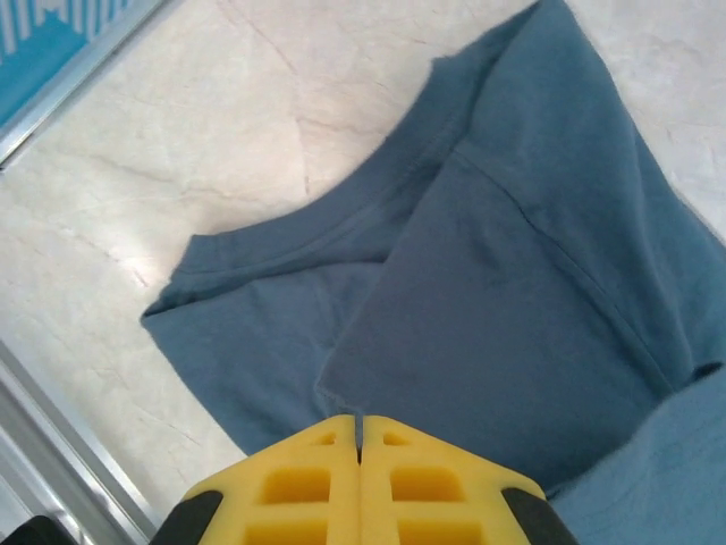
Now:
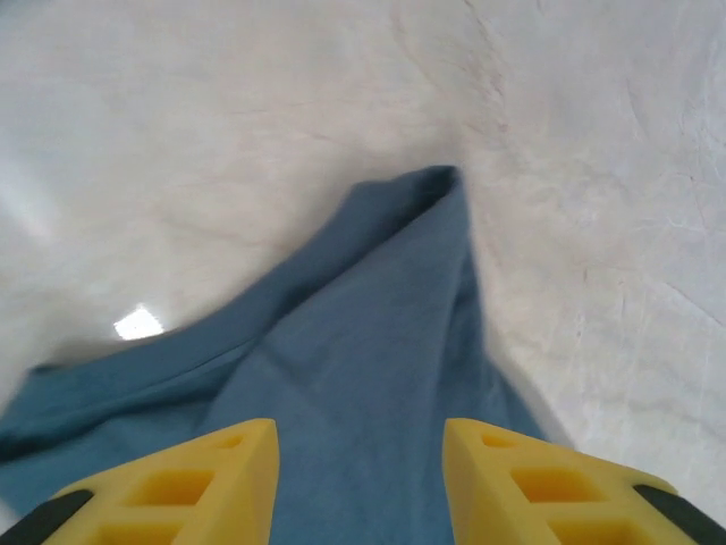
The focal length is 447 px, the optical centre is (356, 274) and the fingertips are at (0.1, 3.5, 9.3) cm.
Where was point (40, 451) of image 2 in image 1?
[200, 301]
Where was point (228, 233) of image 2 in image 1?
[347, 125]
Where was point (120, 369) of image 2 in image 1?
[261, 237]
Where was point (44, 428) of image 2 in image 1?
[201, 288]
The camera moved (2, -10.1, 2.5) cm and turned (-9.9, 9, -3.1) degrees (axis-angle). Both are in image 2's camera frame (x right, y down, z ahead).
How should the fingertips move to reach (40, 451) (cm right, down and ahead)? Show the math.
In image 1: (200, 301)
Lens distortion: small
Without the rotation = (200, 301) rotated by (9.9, -9, 3.1) degrees = (115, 211)
Shift in y = 211 − 451 = -240 px
Pixels from centre = 211 − 274 = -63 px
Depth = (focal length × move down − pixels from centre × move ahead) ÷ shift = (447 × (-10.1) − (-63) × 2.5) ÷ (-240) = (-4514.7 − (-157.5)) ÷ (-240) = -4357.2 ÷ (-240) = 18.2 cm
Right of the camera ≈ -13.1 cm
Down from the camera ≈ 7.3 cm
From the fingertips = (right, down, depth) − fingertips = (-13.1, 7.3, 18.2) − (0.1, 3.5, 9.3) = (-13.2, 3.8, 8.9) cm
Between the fingers? no
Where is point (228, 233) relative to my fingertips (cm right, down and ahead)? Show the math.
In image 1: (347, 125)
Lens distortion: small
Without the rotation = (347, 125) rotated by (9.9, -9, 3.1) degrees = (283, 27)
Shift in y = 27 − 233 = -206 px
Pixels from centre = 27 − 274 = -247 px
Depth = (focal length × move down − pixels from centre × move ahead) ÷ shift = (447 × (-10.1) − (-247) × 2.5) ÷ (-206) = (-4514.7 − (-617.5)) ÷ (-206) = -3897.2 ÷ (-206) = 18.9 cm
Right of the camera = (x − centre x) × depth ÷ focal length = (228 − 356) × 18.9 ÷ 447 = -5.4 cm
Down from the camera = (y − centre y) × depth ÷ focal length = (233 − 274) × 18.9 ÷ 447 = -1.7 cm
From the fingertips = (right, down, depth) − fingertips = (-5.4, -1.7, 18.9) − (0.1, 3.5, 9.3) = (-5.5, -5.2, 9.6) cm
Between the fingers? no
